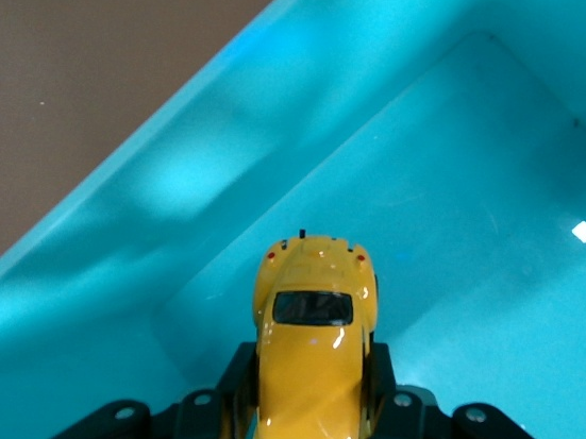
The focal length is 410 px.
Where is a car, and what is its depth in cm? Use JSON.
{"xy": [315, 298], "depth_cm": 13.9}
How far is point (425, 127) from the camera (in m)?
0.194
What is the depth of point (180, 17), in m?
0.218
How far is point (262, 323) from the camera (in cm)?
14.2
